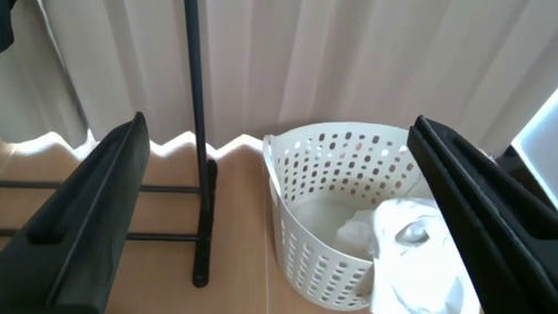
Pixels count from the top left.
Q1. Compute the depth of the surface at [365, 88] in camera coordinates. Answer in cm.
A1. It's roughly 107.5 centimetres from the lens.

Q2. How far off is the surface at [334, 74] from whoever took this picture? Answer in cm.
A2. Its depth is about 103.7 centimetres.

Q3. Estimate the distance between the camera and the surface at [470, 29]. Answer in cm.
A3. It's about 95.2 centimetres away.

